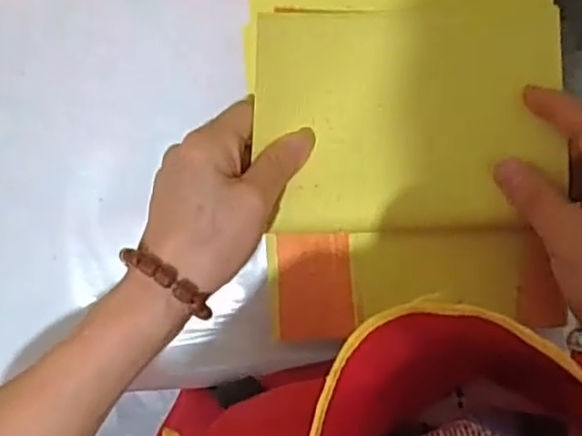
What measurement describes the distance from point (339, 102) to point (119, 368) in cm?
17.3

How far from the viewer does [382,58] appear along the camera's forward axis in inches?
13.75

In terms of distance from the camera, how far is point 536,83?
339 mm

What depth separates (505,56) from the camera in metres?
0.34

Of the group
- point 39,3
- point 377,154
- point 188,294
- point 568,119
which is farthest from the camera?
point 39,3

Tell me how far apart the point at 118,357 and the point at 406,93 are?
0.645 feet

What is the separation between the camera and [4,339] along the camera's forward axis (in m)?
0.41

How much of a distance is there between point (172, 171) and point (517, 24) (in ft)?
0.62

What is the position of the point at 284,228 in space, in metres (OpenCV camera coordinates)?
(-0.004, 0.005, 0.349)

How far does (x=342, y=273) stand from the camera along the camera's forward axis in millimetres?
365

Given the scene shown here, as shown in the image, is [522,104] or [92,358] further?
[522,104]

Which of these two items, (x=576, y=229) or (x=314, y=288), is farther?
(x=314, y=288)

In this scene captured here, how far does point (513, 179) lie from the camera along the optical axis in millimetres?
331

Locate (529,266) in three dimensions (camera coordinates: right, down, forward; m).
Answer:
(0.124, 0.025, 0.355)

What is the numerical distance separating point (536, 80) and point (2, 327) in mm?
344

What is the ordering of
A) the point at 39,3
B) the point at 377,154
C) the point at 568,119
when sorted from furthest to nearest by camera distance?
the point at 39,3 → the point at 377,154 → the point at 568,119

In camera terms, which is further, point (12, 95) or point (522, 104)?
point (12, 95)

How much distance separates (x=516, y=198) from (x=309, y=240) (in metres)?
0.11

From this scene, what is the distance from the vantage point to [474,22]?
34.5 cm

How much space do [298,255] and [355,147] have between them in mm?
66

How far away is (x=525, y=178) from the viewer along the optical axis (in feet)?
1.07

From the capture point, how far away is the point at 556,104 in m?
0.33

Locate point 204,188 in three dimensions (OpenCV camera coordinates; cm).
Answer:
(-4.0, -1.3, 30.4)
